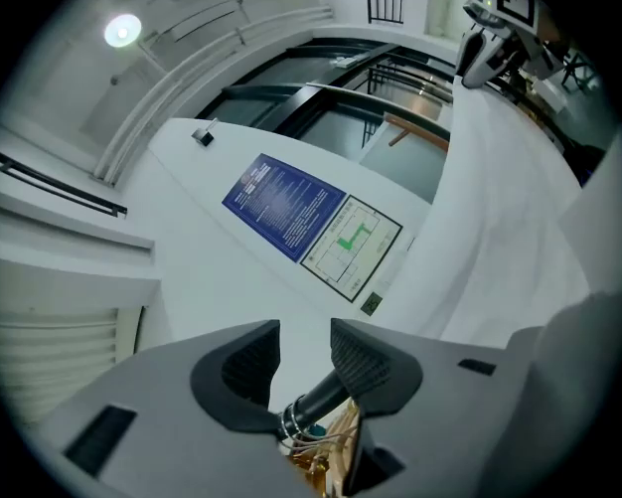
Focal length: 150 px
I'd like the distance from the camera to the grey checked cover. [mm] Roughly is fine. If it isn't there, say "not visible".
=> not visible
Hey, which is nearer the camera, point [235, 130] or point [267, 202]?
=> point [267, 202]
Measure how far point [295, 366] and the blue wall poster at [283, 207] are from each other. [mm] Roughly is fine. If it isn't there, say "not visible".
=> 574 millimeters
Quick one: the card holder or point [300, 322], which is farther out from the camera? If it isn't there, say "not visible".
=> not visible
